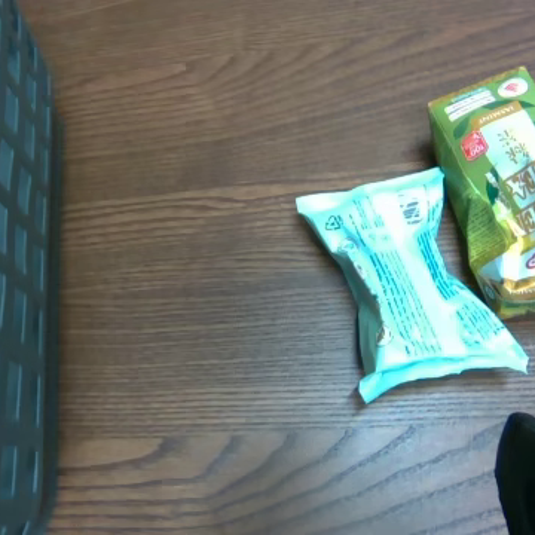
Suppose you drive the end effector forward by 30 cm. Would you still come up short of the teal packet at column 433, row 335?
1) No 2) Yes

1

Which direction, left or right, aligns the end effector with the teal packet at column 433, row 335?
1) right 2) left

1

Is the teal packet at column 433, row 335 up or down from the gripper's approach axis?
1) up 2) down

2

